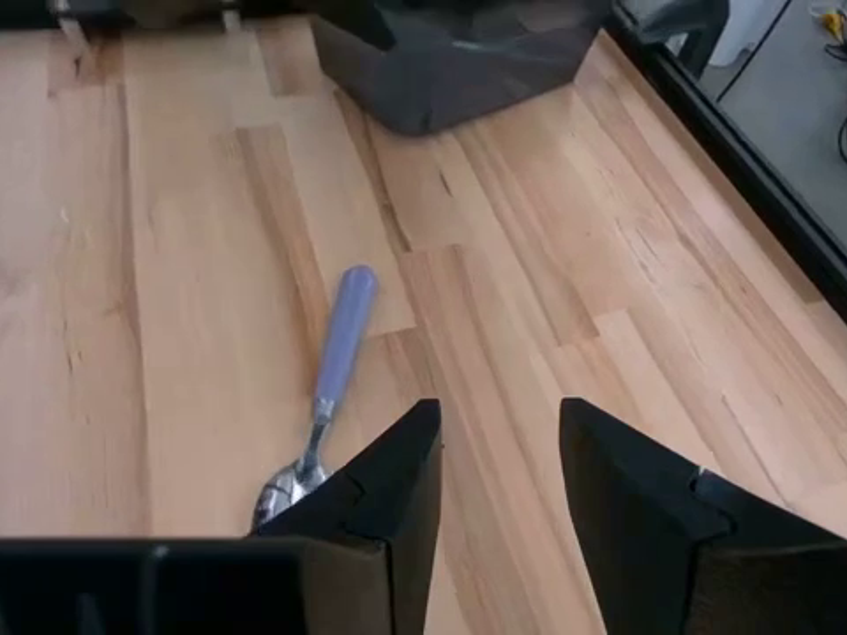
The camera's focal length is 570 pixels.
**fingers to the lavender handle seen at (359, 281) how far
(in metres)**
~0.212m

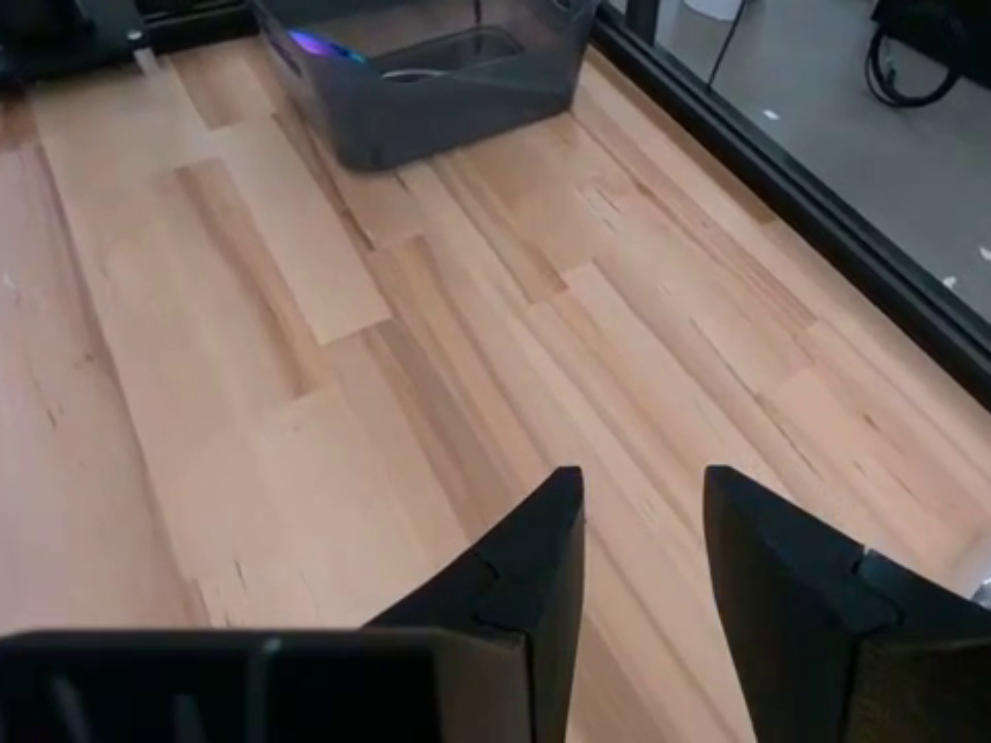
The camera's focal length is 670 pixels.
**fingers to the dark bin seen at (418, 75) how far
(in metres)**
~0.382m

